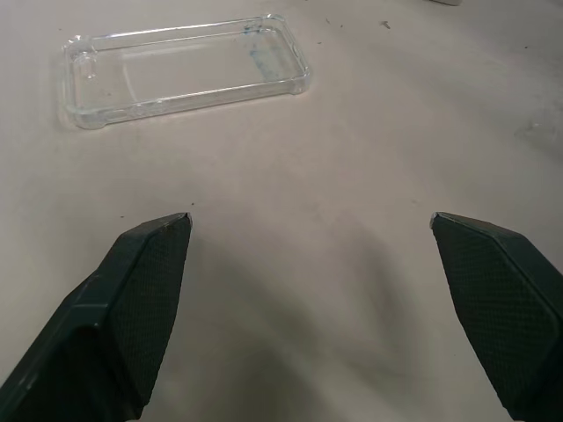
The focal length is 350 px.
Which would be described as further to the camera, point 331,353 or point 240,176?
point 240,176

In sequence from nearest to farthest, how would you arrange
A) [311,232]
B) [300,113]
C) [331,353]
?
[331,353] → [311,232] → [300,113]

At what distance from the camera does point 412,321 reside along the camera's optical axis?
113mm

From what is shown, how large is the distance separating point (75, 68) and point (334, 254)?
15.5 centimetres

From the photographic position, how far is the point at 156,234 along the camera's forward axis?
0.256 feet

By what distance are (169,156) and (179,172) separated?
0.01 meters

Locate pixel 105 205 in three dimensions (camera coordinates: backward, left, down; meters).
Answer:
(-0.129, 0.066, -0.003)

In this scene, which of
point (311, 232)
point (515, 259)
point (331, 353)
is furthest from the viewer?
point (311, 232)

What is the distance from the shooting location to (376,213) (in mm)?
137

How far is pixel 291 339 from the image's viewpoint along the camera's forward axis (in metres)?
0.11

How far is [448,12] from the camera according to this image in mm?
228

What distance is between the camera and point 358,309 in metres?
0.12

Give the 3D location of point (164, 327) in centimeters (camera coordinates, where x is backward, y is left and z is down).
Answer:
(-7.7, 2.6, 2.6)

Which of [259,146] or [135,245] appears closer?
[135,245]

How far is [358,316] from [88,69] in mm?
169

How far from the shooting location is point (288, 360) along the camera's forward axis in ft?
0.35

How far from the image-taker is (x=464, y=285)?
0.08 m

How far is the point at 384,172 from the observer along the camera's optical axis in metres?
0.15

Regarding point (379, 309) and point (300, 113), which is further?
point (300, 113)

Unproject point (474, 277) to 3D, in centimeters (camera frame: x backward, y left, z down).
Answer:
(-7.9, -4.4, 1.5)

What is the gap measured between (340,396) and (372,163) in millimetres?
93

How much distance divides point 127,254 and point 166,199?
2.61 inches

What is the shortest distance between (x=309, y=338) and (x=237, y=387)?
1.02 inches
